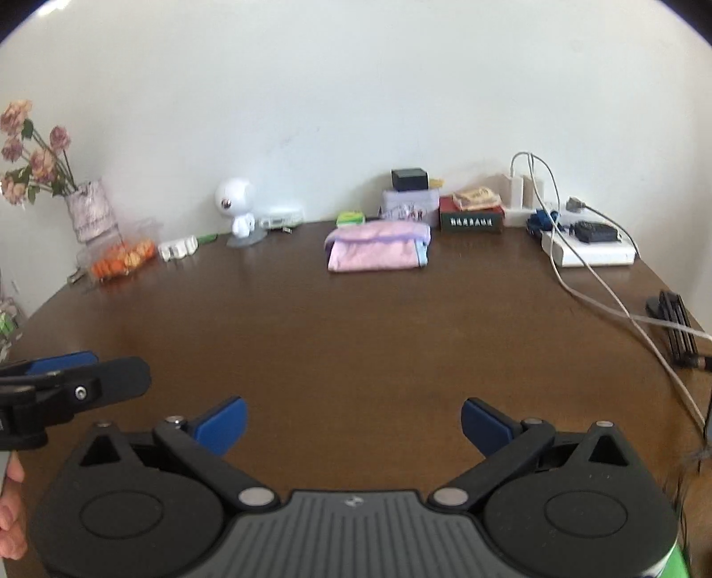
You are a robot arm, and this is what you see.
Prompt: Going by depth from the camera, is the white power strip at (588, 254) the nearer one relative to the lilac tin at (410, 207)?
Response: yes

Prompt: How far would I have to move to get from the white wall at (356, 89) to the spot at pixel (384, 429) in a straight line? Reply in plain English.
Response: The vector from the white wall at (356, 89) to the spot at pixel (384, 429) has a length of 21.8 in.

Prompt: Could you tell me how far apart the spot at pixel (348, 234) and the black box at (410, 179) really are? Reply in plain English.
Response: The spot at pixel (348, 234) and the black box at (410, 179) sit about 6.3 in from each other.

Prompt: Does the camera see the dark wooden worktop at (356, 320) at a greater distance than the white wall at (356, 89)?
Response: no

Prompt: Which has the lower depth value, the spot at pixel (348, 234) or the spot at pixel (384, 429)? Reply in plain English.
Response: Between the spot at pixel (348, 234) and the spot at pixel (384, 429), the lens is nearest to the spot at pixel (384, 429).

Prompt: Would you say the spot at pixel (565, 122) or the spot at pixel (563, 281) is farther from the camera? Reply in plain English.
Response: Between the spot at pixel (565, 122) and the spot at pixel (563, 281), the object deeper in the scene is the spot at pixel (565, 122).

